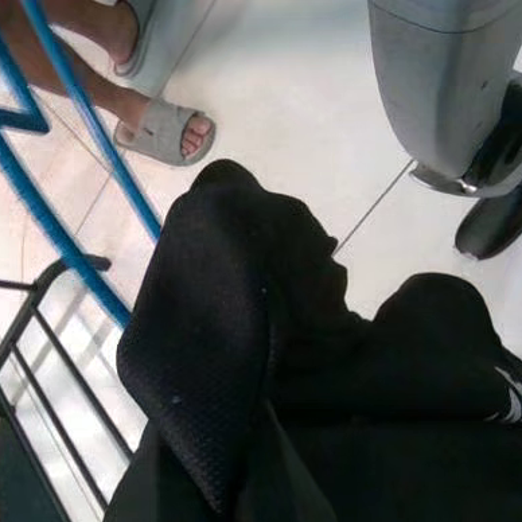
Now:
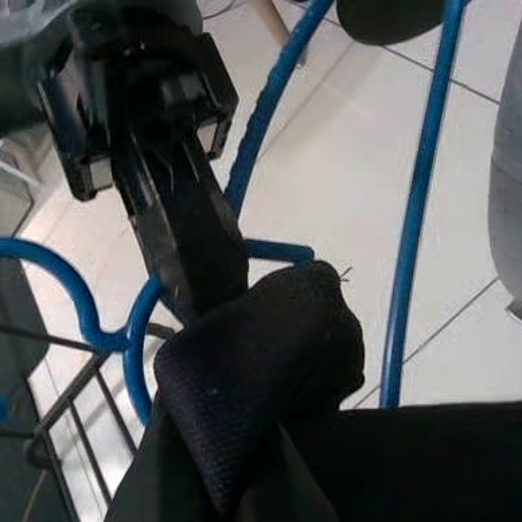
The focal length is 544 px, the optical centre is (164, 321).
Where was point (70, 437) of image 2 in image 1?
[19, 382]
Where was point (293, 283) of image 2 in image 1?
on the gripper
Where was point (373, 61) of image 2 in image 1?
out of view
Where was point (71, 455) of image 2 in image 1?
[23, 399]
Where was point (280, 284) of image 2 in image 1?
on the gripper
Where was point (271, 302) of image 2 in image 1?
on the gripper
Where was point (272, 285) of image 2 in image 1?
on the gripper
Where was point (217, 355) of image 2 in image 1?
on the gripper
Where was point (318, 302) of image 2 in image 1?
on the gripper
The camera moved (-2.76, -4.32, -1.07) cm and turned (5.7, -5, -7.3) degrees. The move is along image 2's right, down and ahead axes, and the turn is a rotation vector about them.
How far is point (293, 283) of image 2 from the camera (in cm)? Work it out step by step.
Match in image 1: it moves with the camera, so can't triangulate
Depth ≈ 9.6 cm
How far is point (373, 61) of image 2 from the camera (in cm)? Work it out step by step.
Match in image 1: out of view, so can't triangulate
Depth ≈ 106.7 cm
